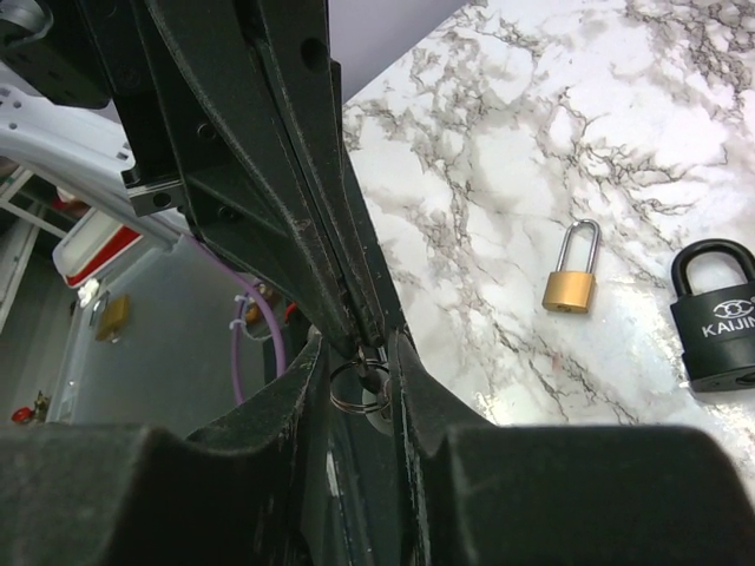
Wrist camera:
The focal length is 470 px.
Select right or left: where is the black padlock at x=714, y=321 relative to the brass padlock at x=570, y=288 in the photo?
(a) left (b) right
b
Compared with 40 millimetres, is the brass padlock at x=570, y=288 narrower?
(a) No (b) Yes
b
